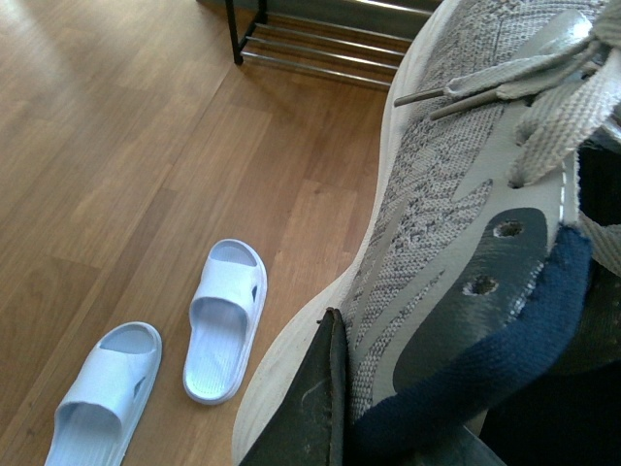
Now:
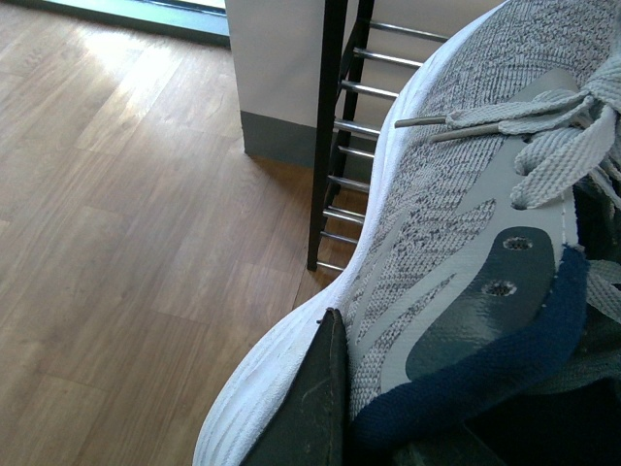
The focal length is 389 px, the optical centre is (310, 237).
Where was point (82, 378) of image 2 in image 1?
hidden
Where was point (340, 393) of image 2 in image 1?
on the gripper
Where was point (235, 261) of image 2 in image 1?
hidden
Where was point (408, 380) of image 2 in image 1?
on the gripper
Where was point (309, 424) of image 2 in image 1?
on the gripper
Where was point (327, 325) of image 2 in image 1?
on the gripper
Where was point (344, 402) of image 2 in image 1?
on the gripper
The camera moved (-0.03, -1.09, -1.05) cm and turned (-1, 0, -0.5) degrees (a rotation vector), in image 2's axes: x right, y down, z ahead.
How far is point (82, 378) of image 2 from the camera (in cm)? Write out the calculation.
In image 1: hidden, so can't triangulate
Estimated depth ≈ 62.1 cm
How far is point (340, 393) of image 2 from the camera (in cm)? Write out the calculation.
In image 1: it moves with the camera, so can't triangulate
Estimated depth ≈ 6.8 cm
